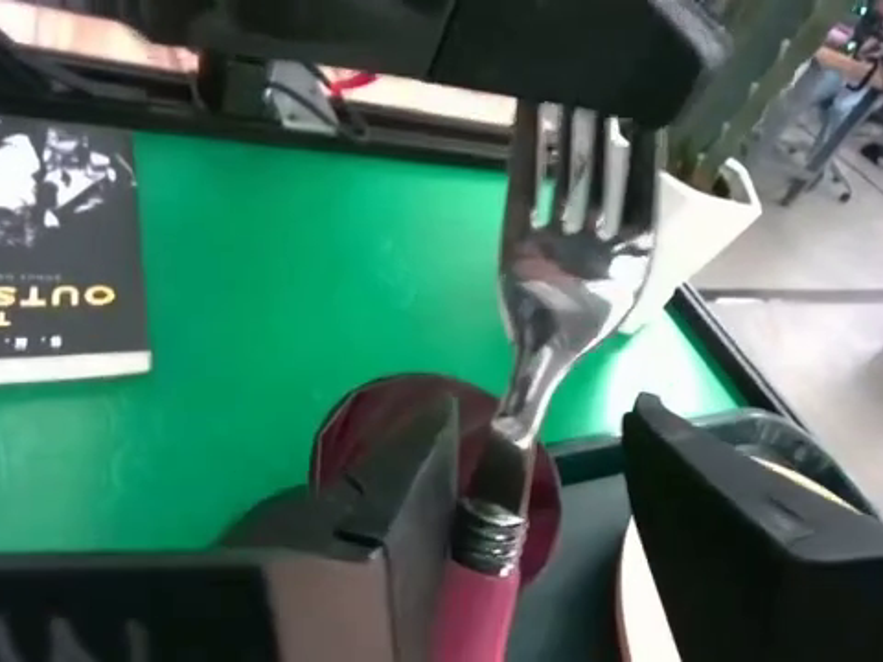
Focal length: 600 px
Operator: Interpolating halfway from the black book at (x=28, y=284) toward the fork at (x=571, y=267), is the new point to the right or left of where you started?
[A] right [B] left
Robot: A
Operator: If someone looked at this image through the back of the sheet, on which side of the black book at (x=28, y=284) would they see the fork at (x=571, y=267), left or right?
[A] left [B] right
Robot: A
Operator: Is it false that the black book at (x=28, y=284) is closer to the camera than the fork at (x=571, y=267)?
[A] yes [B] no
Robot: A
Operator: Suppose a depth-based mist overlay is applied to the picture. Which of the black book at (x=28, y=284) or the fork at (x=571, y=267) would be hidden less by the mist?
[A] the black book [B] the fork
Robot: B
